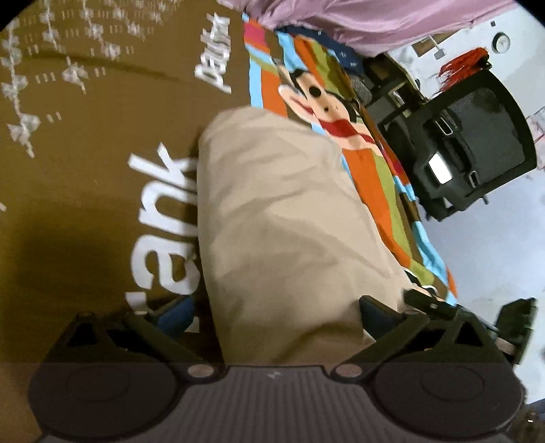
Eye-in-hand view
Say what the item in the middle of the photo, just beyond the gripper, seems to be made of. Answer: It seems to be made of soft, smooth fabric.
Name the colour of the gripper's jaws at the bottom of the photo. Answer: Black
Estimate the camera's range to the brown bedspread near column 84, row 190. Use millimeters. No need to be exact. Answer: Approx. 137 millimeters
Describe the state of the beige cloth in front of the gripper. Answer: Crumpled and bunched up
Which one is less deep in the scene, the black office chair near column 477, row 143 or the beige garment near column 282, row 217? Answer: The beige garment
